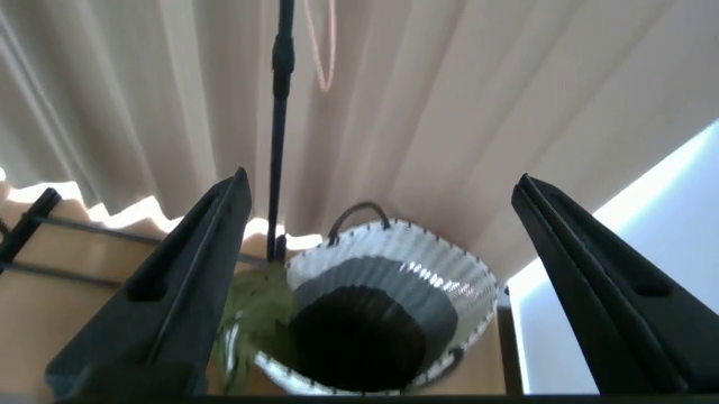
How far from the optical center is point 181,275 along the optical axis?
0.13m

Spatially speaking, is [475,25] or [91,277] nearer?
[475,25]

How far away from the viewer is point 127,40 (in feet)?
2.26

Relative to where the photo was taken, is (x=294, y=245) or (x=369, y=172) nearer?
(x=369, y=172)

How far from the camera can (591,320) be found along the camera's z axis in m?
0.13

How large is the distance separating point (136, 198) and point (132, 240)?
129 mm

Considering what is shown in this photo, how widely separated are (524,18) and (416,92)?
0.766 feet

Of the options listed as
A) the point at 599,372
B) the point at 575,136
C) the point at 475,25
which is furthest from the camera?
the point at 575,136

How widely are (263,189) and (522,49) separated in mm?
733

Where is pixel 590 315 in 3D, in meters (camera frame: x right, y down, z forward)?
(0.083, 0.039, 0.130)

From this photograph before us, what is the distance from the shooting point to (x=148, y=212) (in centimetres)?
113.8

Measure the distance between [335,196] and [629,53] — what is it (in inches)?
29.03

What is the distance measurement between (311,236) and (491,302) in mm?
639

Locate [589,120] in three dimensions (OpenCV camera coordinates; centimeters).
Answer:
(50.8, -18.7, 80.1)

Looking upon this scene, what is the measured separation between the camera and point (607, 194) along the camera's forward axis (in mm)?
910

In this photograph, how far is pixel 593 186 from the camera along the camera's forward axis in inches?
35.85

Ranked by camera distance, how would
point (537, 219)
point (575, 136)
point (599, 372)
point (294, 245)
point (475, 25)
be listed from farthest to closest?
point (294, 245) > point (575, 136) > point (475, 25) > point (537, 219) > point (599, 372)

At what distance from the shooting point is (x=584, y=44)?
2.204 feet

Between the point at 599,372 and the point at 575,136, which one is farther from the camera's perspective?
the point at 575,136

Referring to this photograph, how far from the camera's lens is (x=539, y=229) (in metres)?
0.17

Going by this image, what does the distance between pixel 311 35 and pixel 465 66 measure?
0.30m

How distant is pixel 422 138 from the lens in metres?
0.87

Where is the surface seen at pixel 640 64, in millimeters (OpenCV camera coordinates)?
(531, -266, 681)
